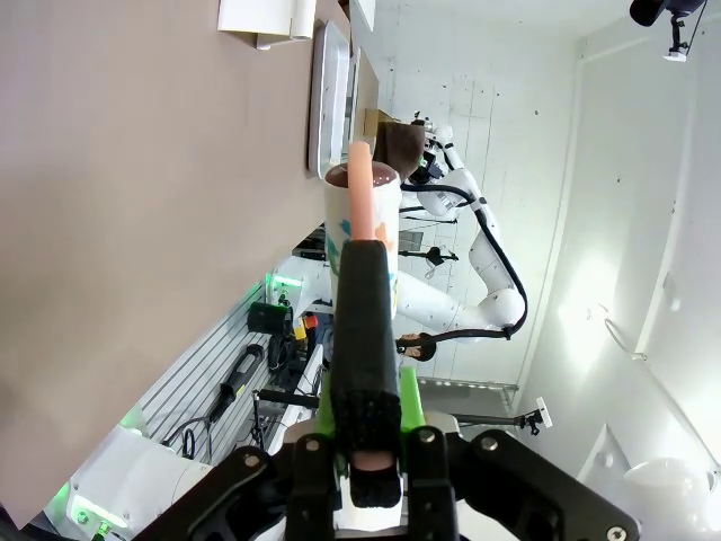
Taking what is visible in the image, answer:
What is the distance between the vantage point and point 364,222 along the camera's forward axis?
18.4 cm

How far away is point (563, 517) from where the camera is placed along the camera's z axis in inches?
2.88

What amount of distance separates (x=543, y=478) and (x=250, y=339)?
998 mm

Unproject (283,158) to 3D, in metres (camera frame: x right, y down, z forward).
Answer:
(-0.148, -0.232, 0.669)

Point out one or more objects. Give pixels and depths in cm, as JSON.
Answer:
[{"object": "white printed cylinder", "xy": [389, 220], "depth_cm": 21.5}, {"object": "table", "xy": [135, 169], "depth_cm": 28.5}, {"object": "black textured handle", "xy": [366, 327], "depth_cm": 12.8}]

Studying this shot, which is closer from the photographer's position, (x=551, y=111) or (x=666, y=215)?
(x=666, y=215)

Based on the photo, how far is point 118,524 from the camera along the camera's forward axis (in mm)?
345

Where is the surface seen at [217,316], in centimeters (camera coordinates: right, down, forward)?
(-19.1, 3.1, 49.1)

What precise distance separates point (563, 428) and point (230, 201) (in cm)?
349.8

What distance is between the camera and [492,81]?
351.8cm

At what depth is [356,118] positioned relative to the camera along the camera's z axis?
2134mm

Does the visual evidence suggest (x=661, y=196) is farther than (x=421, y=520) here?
Yes

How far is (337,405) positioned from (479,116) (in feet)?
13.448

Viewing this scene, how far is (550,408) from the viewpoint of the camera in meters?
3.530

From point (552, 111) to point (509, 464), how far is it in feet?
14.091

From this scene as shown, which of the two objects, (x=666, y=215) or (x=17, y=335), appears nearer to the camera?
(x=17, y=335)

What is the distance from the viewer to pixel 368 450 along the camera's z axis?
11.3 centimetres

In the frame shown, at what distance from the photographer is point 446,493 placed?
0.287 feet
